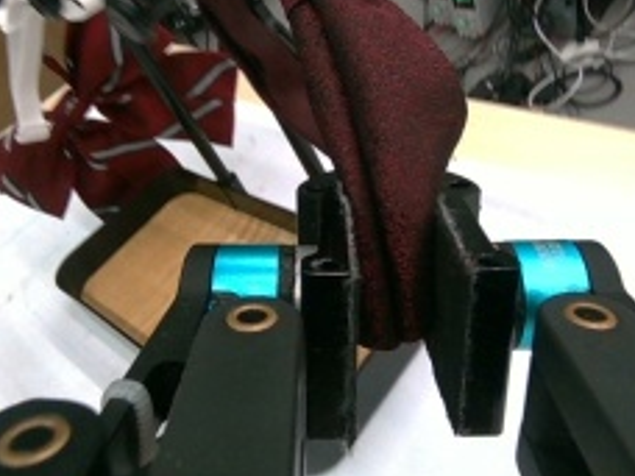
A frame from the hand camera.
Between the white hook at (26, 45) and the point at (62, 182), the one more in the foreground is the white hook at (26, 45).
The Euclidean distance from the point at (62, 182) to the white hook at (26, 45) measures nine centimetres.
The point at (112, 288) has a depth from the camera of thirty-five centimetres.
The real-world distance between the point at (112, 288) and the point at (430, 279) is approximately twenty-nine centimetres.
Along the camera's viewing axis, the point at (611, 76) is one hundred thirty centimetres out.
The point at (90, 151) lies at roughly thirty-four centimetres from the camera.
